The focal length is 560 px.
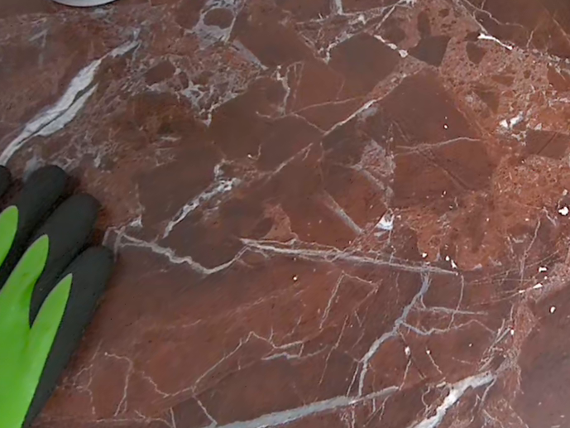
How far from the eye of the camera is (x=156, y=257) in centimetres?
40.1

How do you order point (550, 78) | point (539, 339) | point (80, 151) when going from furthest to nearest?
1. point (80, 151)
2. point (550, 78)
3. point (539, 339)

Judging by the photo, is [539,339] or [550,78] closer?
[539,339]

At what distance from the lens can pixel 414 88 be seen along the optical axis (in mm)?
393

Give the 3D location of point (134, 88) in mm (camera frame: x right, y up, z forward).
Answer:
(-93, 81, 434)

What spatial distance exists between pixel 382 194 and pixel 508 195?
8.6 cm

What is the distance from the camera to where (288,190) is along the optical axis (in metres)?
0.394

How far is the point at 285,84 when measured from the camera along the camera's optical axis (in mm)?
413

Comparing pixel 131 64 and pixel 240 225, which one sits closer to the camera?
pixel 240 225

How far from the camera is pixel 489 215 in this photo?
1.179 feet

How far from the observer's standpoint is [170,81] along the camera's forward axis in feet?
1.411

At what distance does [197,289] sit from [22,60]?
193 millimetres

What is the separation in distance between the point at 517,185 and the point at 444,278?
0.080 meters

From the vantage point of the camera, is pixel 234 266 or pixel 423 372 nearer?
pixel 423 372

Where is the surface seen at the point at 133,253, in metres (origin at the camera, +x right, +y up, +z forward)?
(-0.086, -0.022, 0.404)

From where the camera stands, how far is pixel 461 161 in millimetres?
373

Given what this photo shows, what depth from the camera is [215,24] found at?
1.429ft

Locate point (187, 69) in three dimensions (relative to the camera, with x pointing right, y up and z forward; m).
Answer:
(-0.061, 0.095, 0.430)

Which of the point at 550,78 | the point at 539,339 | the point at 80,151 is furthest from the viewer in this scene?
the point at 80,151

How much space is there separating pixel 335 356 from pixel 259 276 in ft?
0.223

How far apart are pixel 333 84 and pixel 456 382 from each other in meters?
0.209

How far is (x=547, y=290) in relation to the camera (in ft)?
1.113

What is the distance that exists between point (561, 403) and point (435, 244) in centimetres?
12.5
